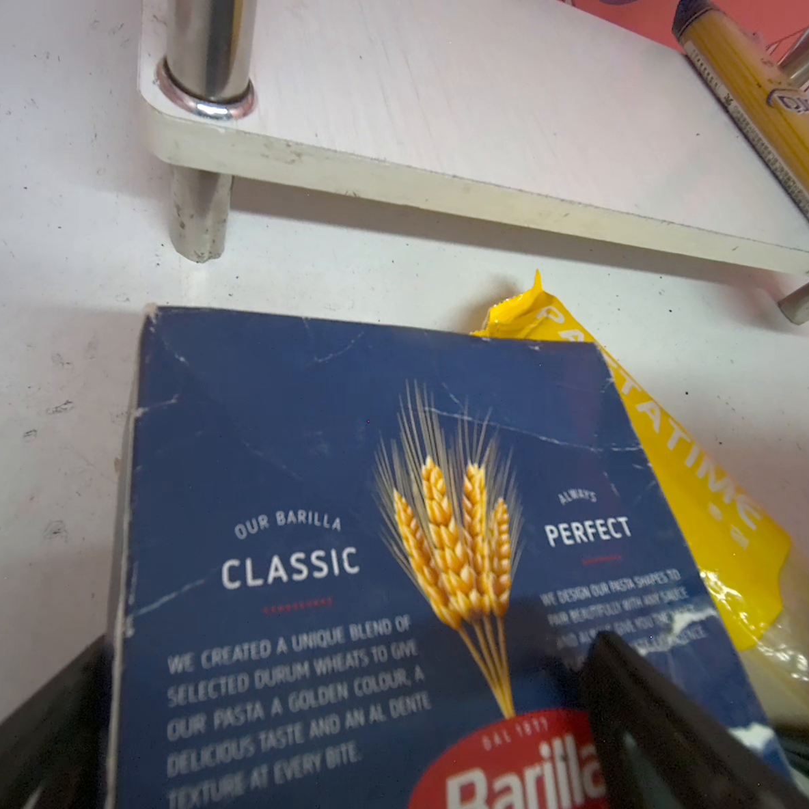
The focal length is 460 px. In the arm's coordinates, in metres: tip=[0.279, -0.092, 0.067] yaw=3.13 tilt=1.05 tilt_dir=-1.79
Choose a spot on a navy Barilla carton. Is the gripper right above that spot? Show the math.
Navy Barilla carton: at (400, 519)
Where the gripper would land: (348, 667)
Offset right in the image ≈ 0.008 m
Offset up in the image ≈ 0.027 m
Image right, in the arm's axes = (cos(yaw), sin(yaw)) = (cos(3.13), sin(3.13)) = (-1.000, 0.012)
Image up, in the arm's axes = (-sin(yaw), cos(yaw)) = (-0.012, -1.000)
Move = offset right * image right + offset up * image up = 0.008 * (-1.000, 0.012) + 0.027 * (-0.012, -1.000) = (-0.008, -0.027) m
Target = tip + move = (0.279, -0.092) + (-0.008, -0.027) = (0.271, -0.119) m
Length of the move = sqrt((-0.008)^2 + (-0.027)^2) = 0.028 m
Lined up (within 0.02 m)? 0.028 >= 0.02, so no
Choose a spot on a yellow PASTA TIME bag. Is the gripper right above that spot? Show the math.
Yellow PASTA TIME bag: at (737, 539)
Where the gripper would land: (348, 667)
Offset right in the image ≈ 0.153 m
Offset up in the image ≈ 0.041 m
Image right, in the arm's axes = (cos(yaw), sin(yaw)) = (cos(3.13), sin(3.13)) = (-1.000, 0.012)
Image up, in the arm's axes = (-sin(yaw), cos(yaw)) = (-0.012, -1.000)
Move = offset right * image right + offset up * image up = 0.153 * (-1.000, 0.012) + 0.041 * (-0.012, -1.000) = (-0.153, -0.039) m
Target = tip + move = (0.279, -0.092) + (-0.153, -0.039) = (0.126, -0.131) m
Length of the move = sqrt((-0.153)^2 + (-0.039)^2) = 0.158 m
Lined up (within 0.02 m)? 0.158 >= 0.02, so no
